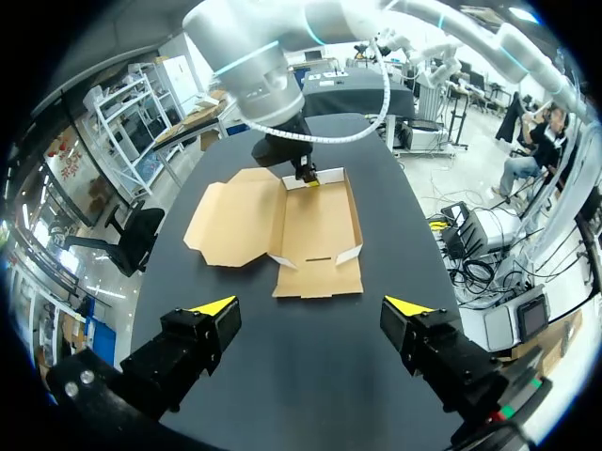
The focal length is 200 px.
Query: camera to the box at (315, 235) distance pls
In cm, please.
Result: 37.9 cm.
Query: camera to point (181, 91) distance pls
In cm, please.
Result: 231.8 cm.
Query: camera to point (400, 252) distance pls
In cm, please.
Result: 32.6 cm.
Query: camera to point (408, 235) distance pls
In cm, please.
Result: 34.1 cm.
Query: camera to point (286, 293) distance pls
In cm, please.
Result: 31.7 cm.
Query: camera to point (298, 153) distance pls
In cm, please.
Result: 33.6 cm.
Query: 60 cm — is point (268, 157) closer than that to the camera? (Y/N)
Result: Y.
